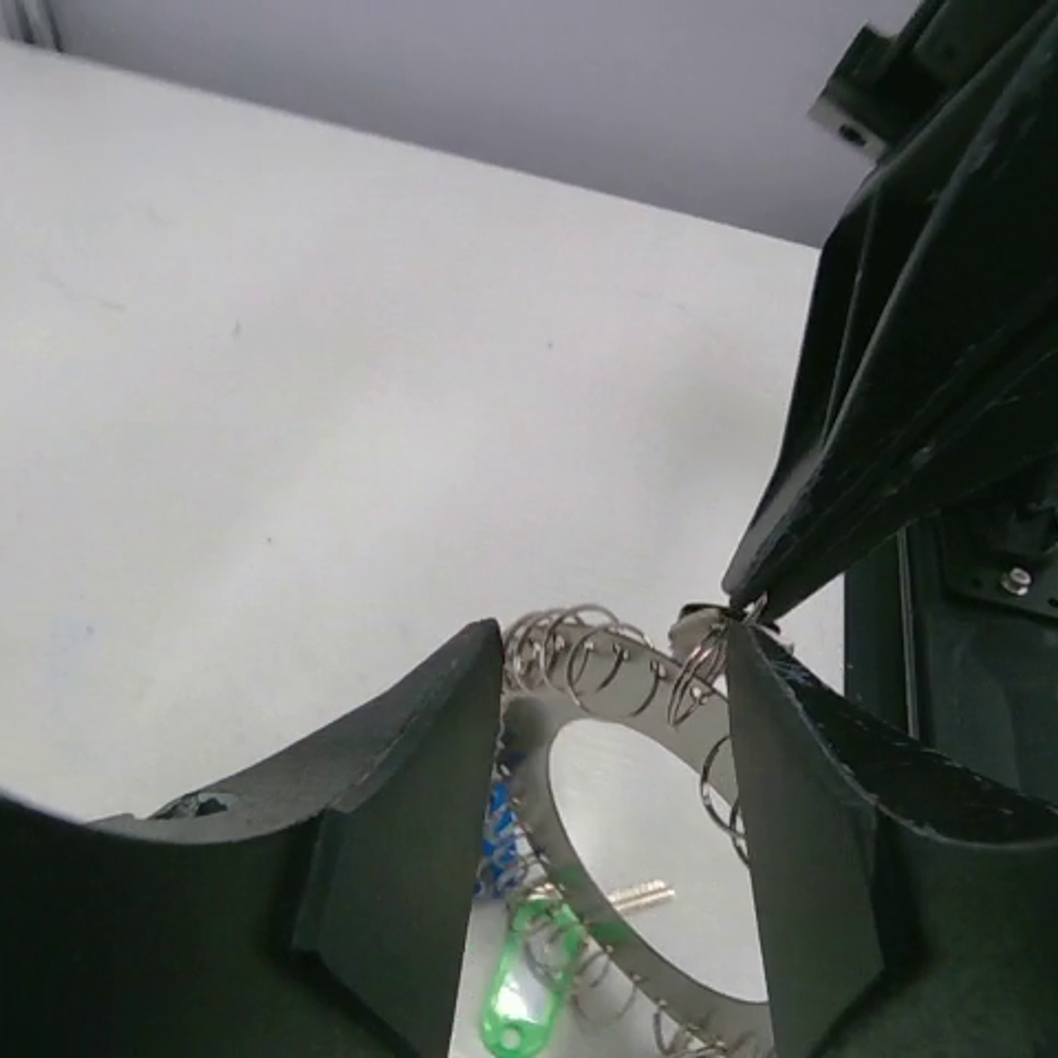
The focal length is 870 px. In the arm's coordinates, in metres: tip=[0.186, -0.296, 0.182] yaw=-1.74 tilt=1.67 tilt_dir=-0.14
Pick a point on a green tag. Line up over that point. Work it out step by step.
Green tag: at (523, 1003)
Spot straight below the gripper: (511, 986)
Gap right in the picture: about 0.005 m
Gap up in the picture: about -0.004 m
Picture right, in the arm's axes = (cos(yaw), sin(yaw)) = (cos(-1.74), sin(-1.74)) = (-0.168, -0.986)
Picture up, in the arm's axes = (-sin(yaw), cos(yaw)) = (0.986, -0.168)
Move = gap right * picture right + gap up * picture up = 0.005 * (-0.168, -0.986) + (-0.004) * (0.986, -0.168) = (-0.005, -0.004) m
Goal = tip + move = (0.186, -0.296) + (-0.005, -0.004) = (0.181, -0.300) m
Distance to move = sqrt((-0.005)^2 + (-0.004)^2) = 0.006 m
Lined up before the move (within 0.02 m)? 0.006 < 0.02, so yes
